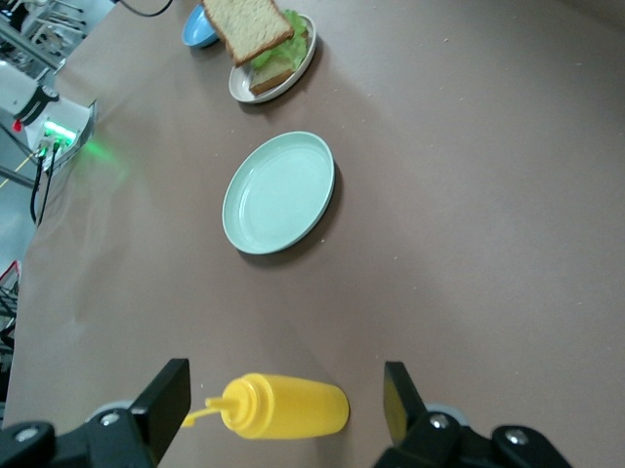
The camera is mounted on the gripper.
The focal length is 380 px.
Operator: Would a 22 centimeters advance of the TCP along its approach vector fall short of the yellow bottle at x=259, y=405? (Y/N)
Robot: N
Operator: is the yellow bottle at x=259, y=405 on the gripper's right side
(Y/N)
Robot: N
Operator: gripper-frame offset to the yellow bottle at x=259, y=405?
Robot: left by 3.1 centimeters, then down by 8.6 centimeters, then forward by 11.9 centimeters
